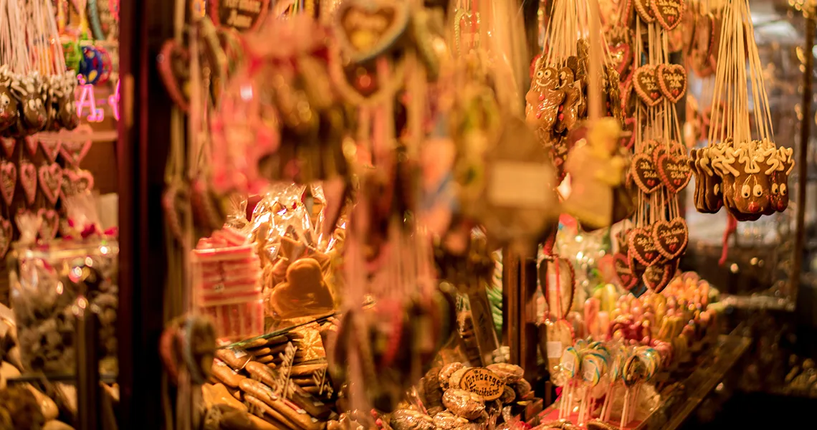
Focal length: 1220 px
1. length the heart-shaped cookie seen at (175, 72) please
I need it in meters.
0.08 meters
2. Need the teddy-shaped cookie seen at (544, 99)'s length. I need it in meters.
0.10 meters
3. Measure the angel-shaped cookie seen at (595, 175) for me, longest side. I need it in meters.
0.13 meters
4. Find the true width of the paper label seen at (519, 185). I need it in meters.
0.06 meters
5. how wide would u say the baked pastry seen at (302, 292) is
I need it in meters.
0.11 meters
